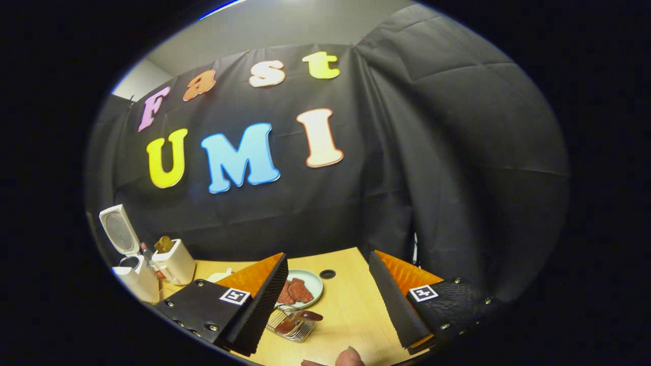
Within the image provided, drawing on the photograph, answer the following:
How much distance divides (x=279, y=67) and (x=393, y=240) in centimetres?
118.8

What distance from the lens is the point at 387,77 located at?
604 millimetres

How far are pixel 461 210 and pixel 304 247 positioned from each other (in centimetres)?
68.3

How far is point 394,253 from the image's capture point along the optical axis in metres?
0.670

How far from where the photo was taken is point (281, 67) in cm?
66.9

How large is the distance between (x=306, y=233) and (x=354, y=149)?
0.490 m

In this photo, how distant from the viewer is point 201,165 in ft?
2.026

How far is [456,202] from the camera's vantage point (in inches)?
16.73

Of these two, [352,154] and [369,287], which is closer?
[369,287]

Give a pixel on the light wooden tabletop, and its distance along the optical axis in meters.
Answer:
[351,310], 0.297 meters

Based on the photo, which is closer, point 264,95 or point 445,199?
point 445,199

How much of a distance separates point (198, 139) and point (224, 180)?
11.49 inches

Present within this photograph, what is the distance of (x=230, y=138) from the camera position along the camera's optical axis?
64.2cm

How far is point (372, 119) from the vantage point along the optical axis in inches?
28.37

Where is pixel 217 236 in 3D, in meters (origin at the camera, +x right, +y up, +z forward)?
(-0.534, -0.280, 0.651)

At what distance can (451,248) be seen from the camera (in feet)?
1.364

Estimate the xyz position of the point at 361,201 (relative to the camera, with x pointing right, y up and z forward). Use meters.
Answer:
(0.161, -0.079, 0.745)

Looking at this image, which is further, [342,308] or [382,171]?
[382,171]

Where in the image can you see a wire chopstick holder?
[291,327]
